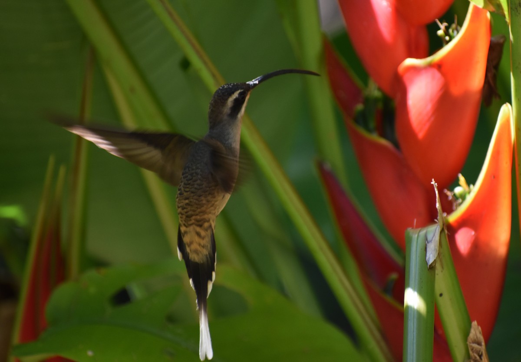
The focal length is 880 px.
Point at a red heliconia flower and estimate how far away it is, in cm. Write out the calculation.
Pixel: (484, 229)
Edge pixels: (484, 337), (503, 106)
Apparent size = sqrt((503 - 484)^2 + (337 - 106)^2) = 232 px
Actual size: about 11.0 cm
Distance = focal length * actual size / apparent size = 880 * 11.0 / 232 = 41.7 cm
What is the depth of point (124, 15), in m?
0.546
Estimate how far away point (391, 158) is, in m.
0.464
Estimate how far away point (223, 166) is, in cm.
41.3
